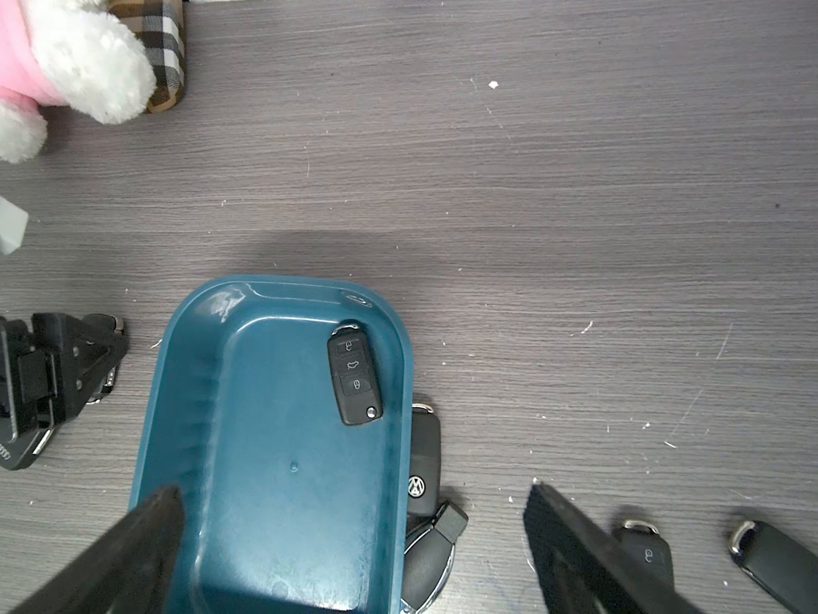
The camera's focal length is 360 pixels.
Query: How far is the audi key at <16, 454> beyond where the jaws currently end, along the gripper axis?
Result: 138 mm
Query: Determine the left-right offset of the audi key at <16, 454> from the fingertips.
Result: 282 mm left
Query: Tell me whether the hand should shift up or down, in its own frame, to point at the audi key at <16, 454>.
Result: down
